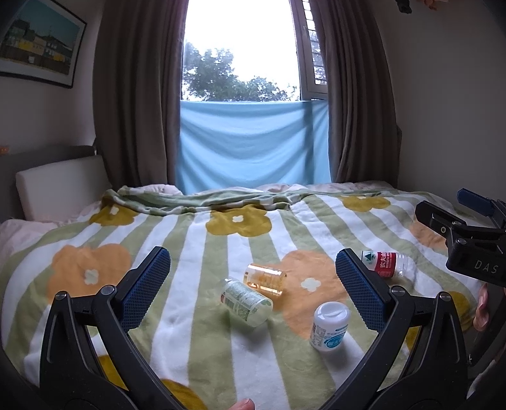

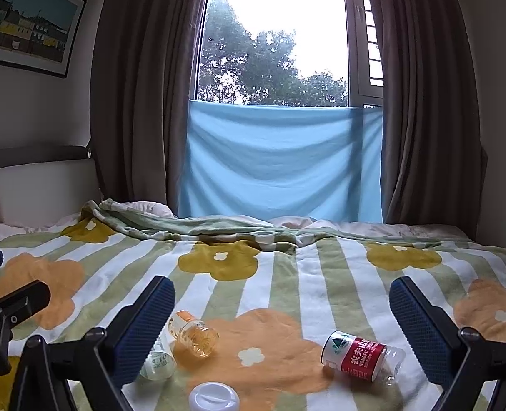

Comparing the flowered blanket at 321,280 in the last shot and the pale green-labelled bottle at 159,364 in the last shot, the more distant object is the flowered blanket.
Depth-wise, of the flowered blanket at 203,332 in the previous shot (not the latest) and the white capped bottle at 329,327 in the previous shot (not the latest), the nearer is the white capped bottle.
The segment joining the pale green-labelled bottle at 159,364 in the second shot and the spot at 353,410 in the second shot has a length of 28.2 centimetres.
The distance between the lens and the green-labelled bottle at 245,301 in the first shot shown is 32.6 centimetres.
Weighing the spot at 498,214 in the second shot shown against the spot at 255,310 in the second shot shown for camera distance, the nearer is the spot at 255,310 in the second shot shown.
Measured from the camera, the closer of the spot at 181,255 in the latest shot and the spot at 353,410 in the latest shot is the spot at 353,410 in the latest shot.
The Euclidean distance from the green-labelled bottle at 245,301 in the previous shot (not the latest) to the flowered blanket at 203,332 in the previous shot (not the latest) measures 11.2 centimetres.
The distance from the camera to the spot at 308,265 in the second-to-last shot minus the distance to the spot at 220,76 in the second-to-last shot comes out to -58.5 centimetres.
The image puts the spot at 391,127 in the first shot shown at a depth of 111.0 centimetres.
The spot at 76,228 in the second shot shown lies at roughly 77.7 centimetres from the camera.
